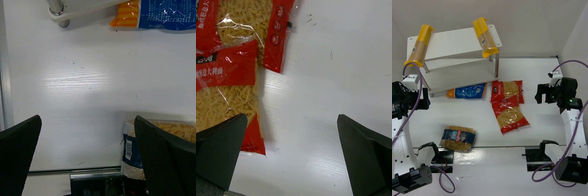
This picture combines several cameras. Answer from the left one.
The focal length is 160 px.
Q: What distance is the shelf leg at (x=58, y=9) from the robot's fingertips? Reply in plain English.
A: Right now, the shelf leg at (x=58, y=9) is 23.8 centimeters from the gripper tips.
